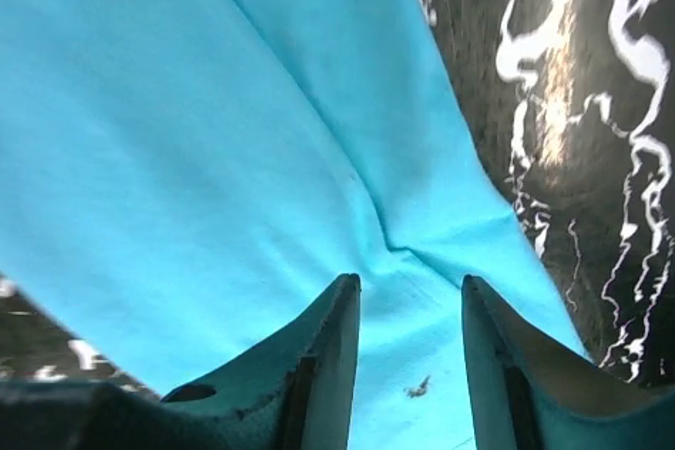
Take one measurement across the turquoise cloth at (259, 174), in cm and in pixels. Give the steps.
True span ≈ 15.1 cm
Endpoints: (17, 281), (451, 90)
Span in pixels = √((451 − 17)² + (281 − 90)²) = 474 px
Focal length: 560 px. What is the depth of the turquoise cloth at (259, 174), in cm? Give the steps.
Depth = focal length × true span / span in pixels = 560 × 15.1 / 474 = 17.8 cm
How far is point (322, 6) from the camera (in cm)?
15.5
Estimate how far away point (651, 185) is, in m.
0.220
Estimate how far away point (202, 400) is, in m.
0.070
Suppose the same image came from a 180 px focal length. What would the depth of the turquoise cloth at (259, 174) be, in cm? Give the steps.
Depth = focal length × true span / span in pixels = 180 × 15.1 / 474 = 5.7 cm
